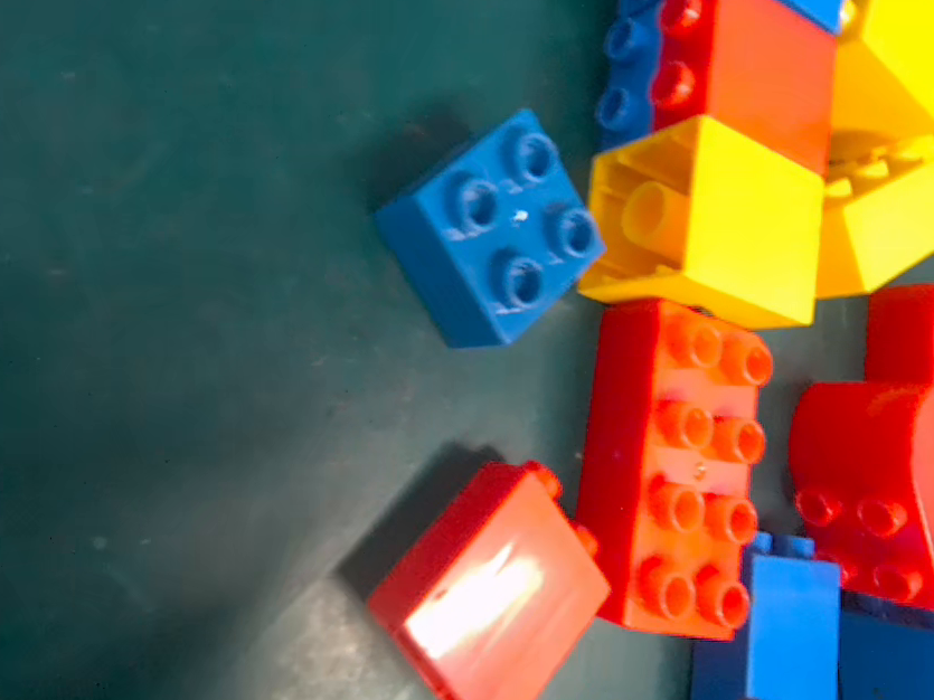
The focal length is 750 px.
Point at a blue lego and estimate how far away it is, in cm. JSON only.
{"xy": [490, 233], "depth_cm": 14.0}
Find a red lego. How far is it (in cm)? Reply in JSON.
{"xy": [677, 443], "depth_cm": 15.6}
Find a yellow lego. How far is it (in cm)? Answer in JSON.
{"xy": [706, 209], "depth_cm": 15.1}
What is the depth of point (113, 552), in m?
0.125
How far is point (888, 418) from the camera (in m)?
0.185
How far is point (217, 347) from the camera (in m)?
0.135
